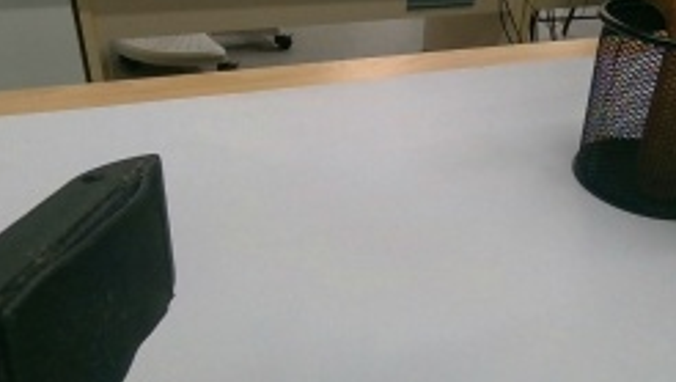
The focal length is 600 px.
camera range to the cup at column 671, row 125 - 28.2 cm.
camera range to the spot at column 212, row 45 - 198.3 cm.
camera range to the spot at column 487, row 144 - 37.6 cm.
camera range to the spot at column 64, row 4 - 128.5 cm.
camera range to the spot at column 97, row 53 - 136.7 cm.
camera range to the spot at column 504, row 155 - 36.2 cm.
